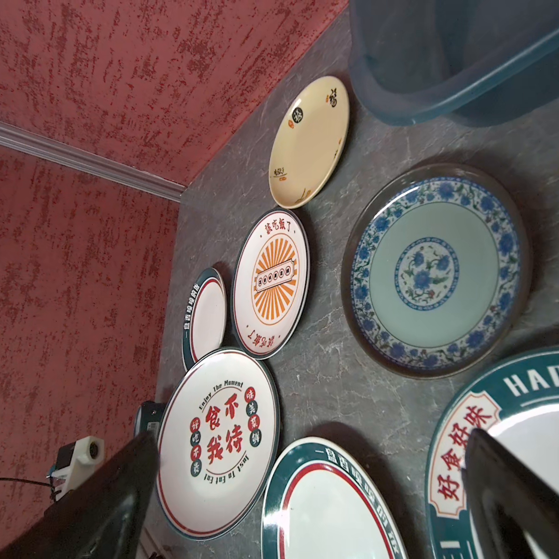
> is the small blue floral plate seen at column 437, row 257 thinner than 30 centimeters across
Yes.
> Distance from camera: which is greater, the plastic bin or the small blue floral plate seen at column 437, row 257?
small blue floral plate
